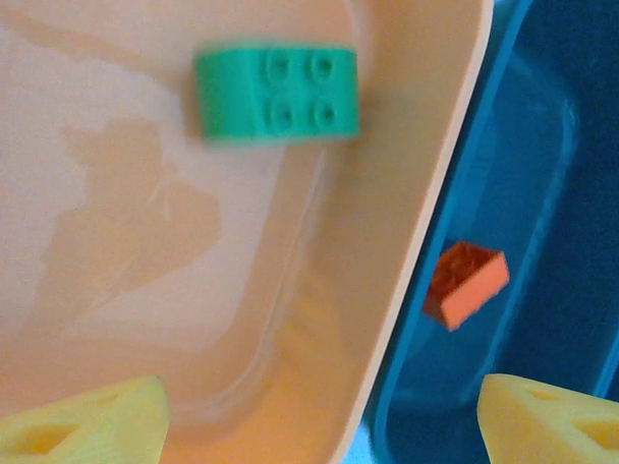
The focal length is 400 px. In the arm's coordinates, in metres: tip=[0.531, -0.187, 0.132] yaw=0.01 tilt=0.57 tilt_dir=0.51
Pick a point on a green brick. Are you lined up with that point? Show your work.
Green brick: pixel (275, 94)
Spot straight below the gripper: (210, 285)
Gap right in the image: about 0.014 m
Gap up in the image: about 0.076 m
Image right, in the arm's axes = (cos(yaw), sin(yaw)) = (cos(0.01), sin(0.01)) = (1.000, 0.010)
Image up, in the arm's axes = (-sin(yaw), cos(yaw)) = (-0.010, 1.000)
Move = gap right * image right + gap up * image up = 0.014 * (1.000, 0.010) + 0.076 * (-0.010, 1.000) = (0.013, 0.076) m
Goal = tip + move = (0.531, -0.187) + (0.013, 0.076) = (0.544, -0.111) m
Distance to move = sqrt(0.013^2 + 0.076^2) = 0.077 m
Lined up (within 0.02 m)? 0.077 >= 0.02, so no
